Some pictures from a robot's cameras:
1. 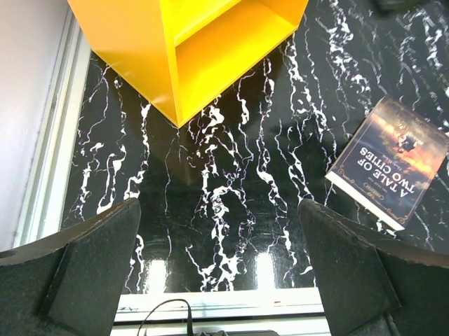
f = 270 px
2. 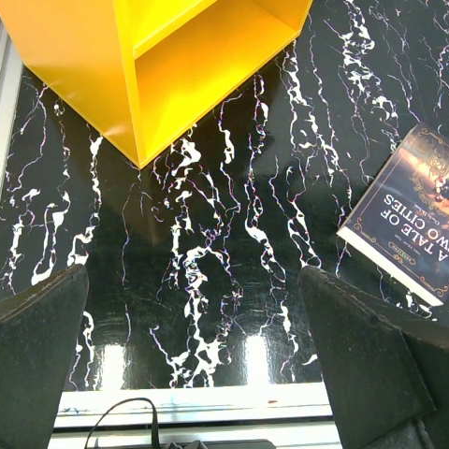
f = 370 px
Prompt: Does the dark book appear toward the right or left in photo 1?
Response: Right

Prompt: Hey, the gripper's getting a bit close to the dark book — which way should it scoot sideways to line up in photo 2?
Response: Right

